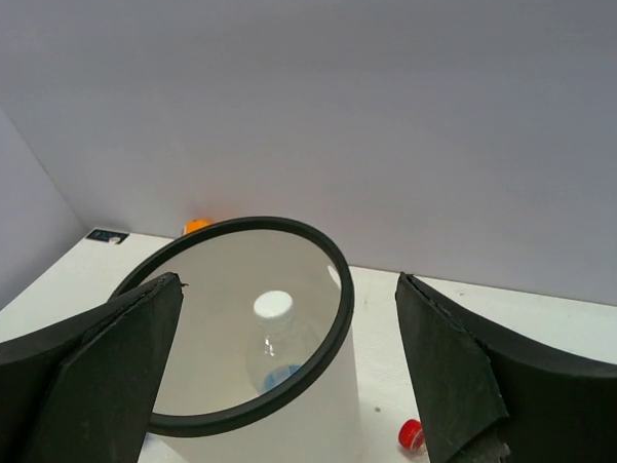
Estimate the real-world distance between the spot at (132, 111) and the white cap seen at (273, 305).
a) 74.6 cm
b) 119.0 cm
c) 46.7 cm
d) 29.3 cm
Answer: c
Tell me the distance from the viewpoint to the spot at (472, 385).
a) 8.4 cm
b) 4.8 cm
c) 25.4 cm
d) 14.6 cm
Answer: a
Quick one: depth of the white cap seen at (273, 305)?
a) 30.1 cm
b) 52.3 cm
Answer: a
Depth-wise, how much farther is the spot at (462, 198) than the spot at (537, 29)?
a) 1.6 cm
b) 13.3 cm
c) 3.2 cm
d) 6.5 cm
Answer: b
